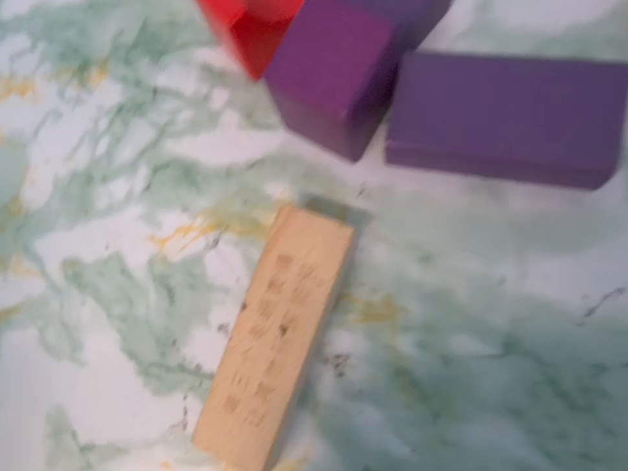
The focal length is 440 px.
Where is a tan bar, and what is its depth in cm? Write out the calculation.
Position in the image: (273, 342)
Endpoints: (233, 328), (312, 358)
Size in pixels = √((312 - 233)² + (358 - 328)²) = 85 px
Physical size ≈ 2.6 cm
Distance from the camera = focal length · physical size / size in pixels = 440 · 2.6 / 85 = 13.5 cm
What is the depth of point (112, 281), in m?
0.168
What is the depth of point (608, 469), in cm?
11.9
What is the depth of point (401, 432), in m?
0.134
